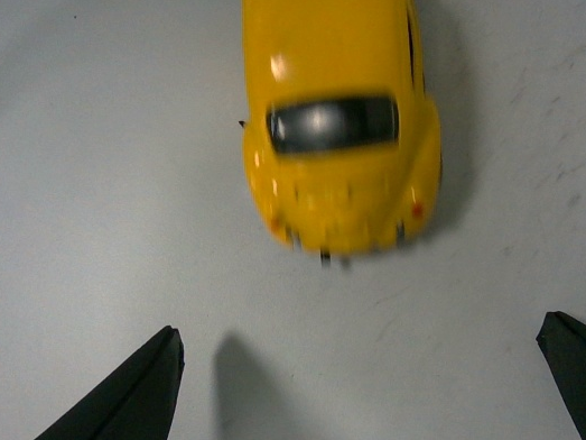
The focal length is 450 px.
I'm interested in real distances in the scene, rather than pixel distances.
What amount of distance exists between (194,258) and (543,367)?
0.291 ft

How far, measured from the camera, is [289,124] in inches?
3.44

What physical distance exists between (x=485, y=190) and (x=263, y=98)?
2.37 inches

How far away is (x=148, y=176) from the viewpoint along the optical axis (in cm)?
12.1

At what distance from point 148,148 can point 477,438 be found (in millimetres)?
110

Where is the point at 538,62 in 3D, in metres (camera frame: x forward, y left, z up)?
(0.115, -0.064, 0.041)

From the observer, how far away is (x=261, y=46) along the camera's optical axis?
91 millimetres

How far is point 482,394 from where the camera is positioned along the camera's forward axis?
0.334 feet

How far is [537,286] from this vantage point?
10.5 cm

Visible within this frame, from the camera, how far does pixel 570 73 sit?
114mm

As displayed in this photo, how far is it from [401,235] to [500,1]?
73 millimetres

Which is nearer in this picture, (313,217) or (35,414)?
(313,217)

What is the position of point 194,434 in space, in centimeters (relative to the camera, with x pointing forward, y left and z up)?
(10.8, 2.4, -5.3)

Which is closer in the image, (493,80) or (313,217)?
(313,217)

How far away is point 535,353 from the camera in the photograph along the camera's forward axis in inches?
4.00

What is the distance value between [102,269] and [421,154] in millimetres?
86

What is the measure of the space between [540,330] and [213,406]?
3.17 inches

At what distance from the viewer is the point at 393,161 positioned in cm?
8.8

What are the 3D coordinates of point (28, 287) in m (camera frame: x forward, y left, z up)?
(0.121, 0.071, -0.018)

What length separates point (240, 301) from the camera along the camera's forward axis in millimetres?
112

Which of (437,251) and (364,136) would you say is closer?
(364,136)
